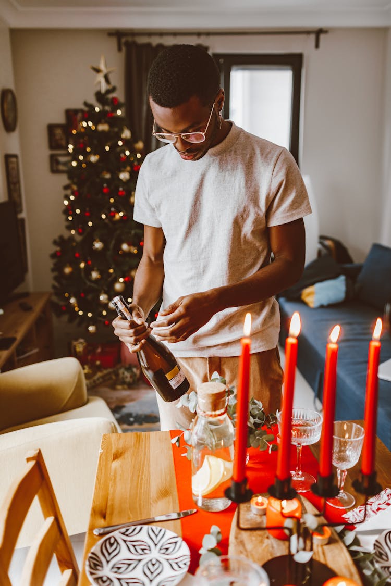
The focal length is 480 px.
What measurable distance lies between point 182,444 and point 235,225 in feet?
1.90

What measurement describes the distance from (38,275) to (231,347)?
11.1 ft

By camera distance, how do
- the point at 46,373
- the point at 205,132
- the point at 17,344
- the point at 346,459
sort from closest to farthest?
the point at 346,459 < the point at 205,132 < the point at 46,373 < the point at 17,344

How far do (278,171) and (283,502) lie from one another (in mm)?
811

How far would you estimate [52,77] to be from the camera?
4.02 metres

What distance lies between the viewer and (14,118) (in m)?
3.81

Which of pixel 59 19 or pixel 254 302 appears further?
pixel 59 19

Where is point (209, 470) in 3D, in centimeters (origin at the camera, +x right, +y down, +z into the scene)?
(3, 33, 90)

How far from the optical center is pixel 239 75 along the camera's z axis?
535 centimetres

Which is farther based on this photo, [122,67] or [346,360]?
[122,67]

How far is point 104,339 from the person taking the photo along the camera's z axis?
4324mm

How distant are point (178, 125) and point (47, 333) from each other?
281 cm

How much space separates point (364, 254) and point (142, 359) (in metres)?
3.76

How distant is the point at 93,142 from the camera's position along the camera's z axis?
340 centimetres

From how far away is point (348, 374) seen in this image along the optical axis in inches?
96.9

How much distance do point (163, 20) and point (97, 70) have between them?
3.21 feet

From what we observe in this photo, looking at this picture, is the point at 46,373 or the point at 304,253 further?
the point at 46,373

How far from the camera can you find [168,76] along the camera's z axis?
1118 mm

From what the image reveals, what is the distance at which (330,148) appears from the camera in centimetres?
435

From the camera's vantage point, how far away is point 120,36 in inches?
155

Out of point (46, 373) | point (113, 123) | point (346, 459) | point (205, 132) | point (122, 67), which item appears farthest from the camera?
point (122, 67)

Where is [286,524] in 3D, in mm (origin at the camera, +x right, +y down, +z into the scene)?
(133, 337, 695)

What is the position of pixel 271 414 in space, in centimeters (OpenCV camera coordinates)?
(21, 34, 134)
